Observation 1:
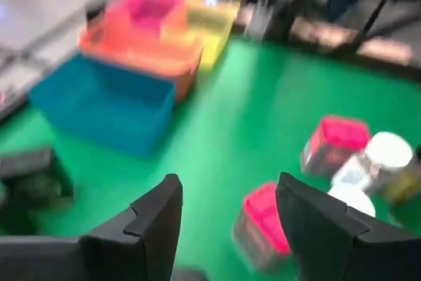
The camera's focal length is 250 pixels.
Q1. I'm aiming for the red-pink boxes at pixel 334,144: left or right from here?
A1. right

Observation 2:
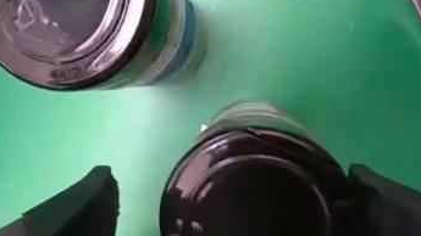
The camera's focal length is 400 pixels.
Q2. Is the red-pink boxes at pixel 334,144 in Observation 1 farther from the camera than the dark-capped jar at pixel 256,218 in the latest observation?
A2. yes

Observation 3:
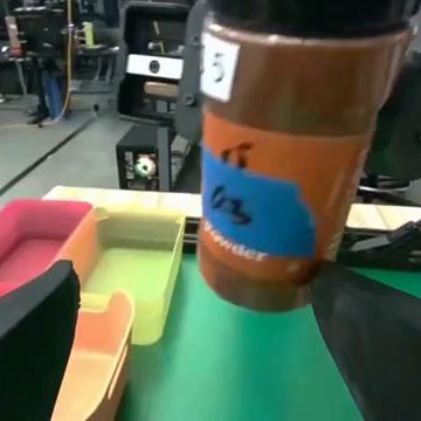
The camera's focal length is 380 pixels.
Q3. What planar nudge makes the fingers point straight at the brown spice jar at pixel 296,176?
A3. 22 mm right, 33 mm up

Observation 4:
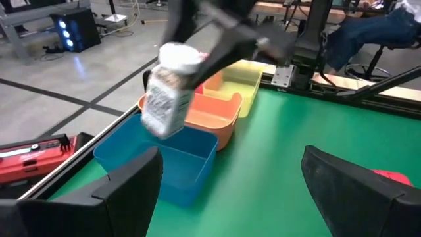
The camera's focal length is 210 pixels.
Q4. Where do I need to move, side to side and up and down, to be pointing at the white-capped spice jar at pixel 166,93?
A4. 62 mm left, 3 mm up

